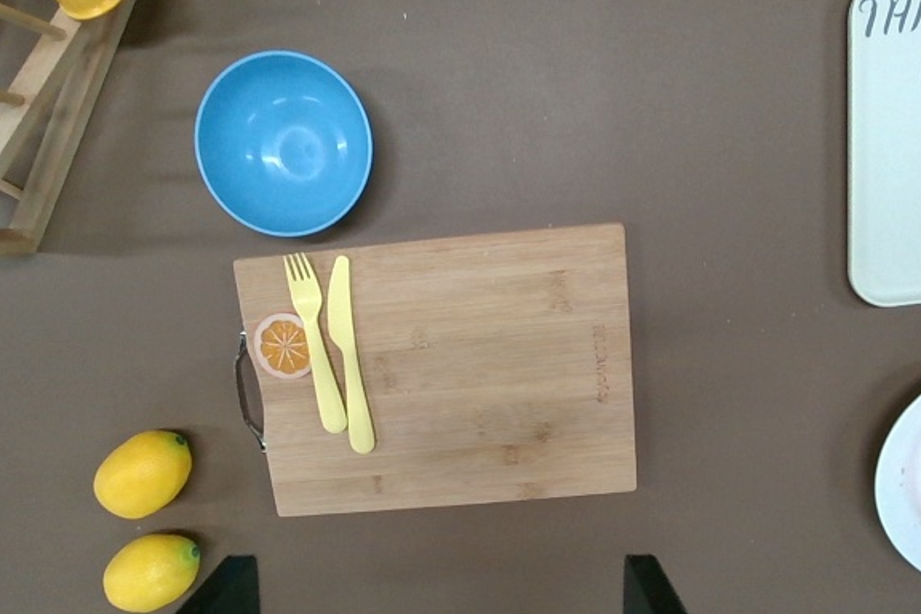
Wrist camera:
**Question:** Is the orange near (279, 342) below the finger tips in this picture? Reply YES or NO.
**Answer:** NO.

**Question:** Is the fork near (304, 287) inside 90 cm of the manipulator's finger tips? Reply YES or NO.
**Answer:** YES.

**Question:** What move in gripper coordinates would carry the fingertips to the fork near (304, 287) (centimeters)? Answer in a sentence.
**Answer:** In the gripper frame, the offset from the fingertips to the fork near (304, 287) is 14.0 cm to the left, 7.1 cm up and 36.5 cm forward.

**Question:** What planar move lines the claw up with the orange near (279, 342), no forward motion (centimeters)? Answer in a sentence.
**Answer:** Translate 16.5 cm to the left and 2.3 cm up.

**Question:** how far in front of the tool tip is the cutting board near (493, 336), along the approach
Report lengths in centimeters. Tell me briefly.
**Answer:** Around 37.1 cm to go.

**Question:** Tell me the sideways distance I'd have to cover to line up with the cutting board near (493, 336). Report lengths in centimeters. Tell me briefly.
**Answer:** Something like 1.9 cm to the right.

